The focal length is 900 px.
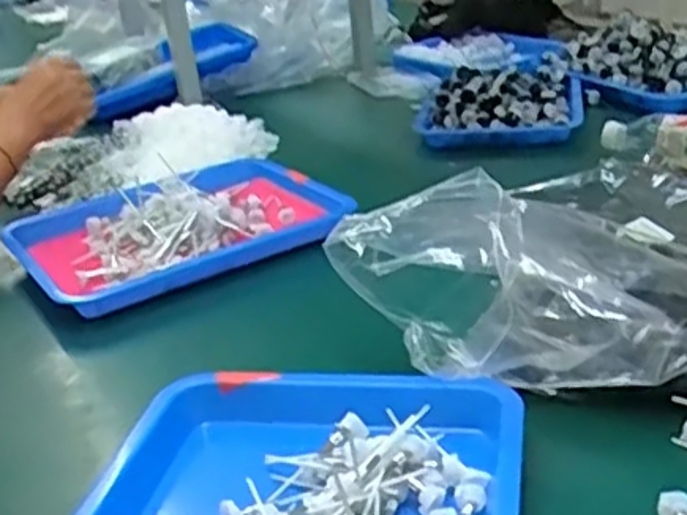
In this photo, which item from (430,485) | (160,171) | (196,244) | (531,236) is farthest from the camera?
(160,171)

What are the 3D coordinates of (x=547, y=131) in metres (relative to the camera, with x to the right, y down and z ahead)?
(0.275, -0.170, 1.202)

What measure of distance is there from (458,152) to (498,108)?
3.67 inches

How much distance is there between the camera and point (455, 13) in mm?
1890

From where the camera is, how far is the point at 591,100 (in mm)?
1353

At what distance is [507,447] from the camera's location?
55.8 centimetres

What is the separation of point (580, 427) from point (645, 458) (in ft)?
0.179

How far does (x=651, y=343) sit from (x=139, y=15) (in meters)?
1.707

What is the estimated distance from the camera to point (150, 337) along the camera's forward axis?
0.876 metres

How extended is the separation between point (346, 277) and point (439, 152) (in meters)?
0.588

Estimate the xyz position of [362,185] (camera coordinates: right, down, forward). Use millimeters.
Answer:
(26, -100, 1249)

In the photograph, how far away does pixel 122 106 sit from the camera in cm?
159.0

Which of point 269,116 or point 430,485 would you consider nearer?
point 430,485

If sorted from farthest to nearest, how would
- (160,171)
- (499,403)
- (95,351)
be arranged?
1. (160,171)
2. (95,351)
3. (499,403)

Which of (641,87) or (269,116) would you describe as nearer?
(641,87)

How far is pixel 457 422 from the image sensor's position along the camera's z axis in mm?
625

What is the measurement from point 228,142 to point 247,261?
0.384 m

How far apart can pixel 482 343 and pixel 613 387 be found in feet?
0.388

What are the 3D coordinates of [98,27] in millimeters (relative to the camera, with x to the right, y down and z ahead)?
(-617, -580, 2290)

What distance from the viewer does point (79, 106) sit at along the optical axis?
1.148m

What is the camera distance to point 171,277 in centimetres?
90.4

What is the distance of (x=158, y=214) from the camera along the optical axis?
1.018 meters

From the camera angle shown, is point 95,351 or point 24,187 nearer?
point 95,351
